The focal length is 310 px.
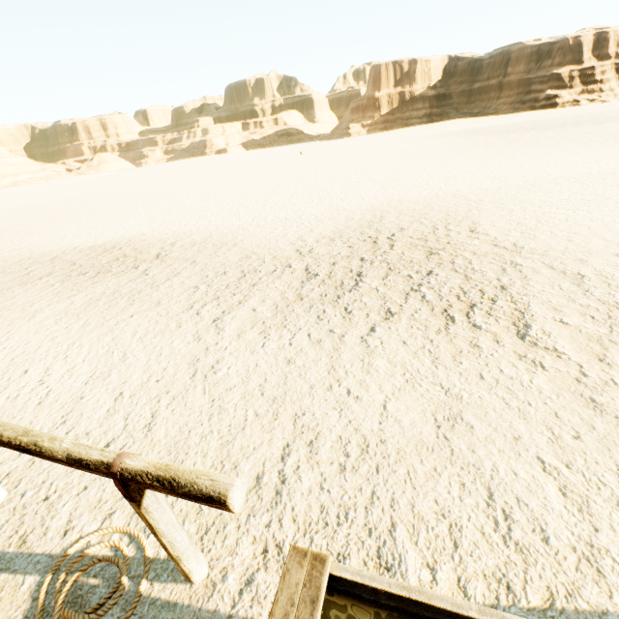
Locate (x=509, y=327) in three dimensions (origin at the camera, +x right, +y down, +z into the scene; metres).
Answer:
(2.17, 0.19, 3.37)

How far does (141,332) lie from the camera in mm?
4332

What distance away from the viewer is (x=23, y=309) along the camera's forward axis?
563cm

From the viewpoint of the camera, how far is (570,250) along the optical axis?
4.87m

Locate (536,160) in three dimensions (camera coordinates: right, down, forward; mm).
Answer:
(9441, -6220, 12883)

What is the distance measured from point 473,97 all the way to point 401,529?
98.4 m

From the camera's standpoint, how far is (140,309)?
4.98m

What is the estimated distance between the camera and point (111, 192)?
26547 millimetres

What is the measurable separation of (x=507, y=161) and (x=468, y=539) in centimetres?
1629

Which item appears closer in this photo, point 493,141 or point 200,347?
point 200,347

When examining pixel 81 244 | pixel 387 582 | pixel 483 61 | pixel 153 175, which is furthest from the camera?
pixel 483 61

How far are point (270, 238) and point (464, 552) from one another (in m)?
6.98

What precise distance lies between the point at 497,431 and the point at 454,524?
81 cm

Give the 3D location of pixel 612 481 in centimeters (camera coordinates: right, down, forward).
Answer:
(187, 106, 191)

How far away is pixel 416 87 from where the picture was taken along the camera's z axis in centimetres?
7469

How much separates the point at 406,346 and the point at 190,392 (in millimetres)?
2289

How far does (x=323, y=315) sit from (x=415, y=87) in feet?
303

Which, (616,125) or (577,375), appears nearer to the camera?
(577,375)

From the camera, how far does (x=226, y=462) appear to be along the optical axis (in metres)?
2.36

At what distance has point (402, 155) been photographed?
22.4 m

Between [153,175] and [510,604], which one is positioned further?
[153,175]

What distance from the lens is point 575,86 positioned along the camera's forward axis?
6250 centimetres

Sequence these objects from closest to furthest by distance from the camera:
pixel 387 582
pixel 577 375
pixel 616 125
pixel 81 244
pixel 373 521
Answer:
pixel 387 582, pixel 373 521, pixel 577 375, pixel 81 244, pixel 616 125
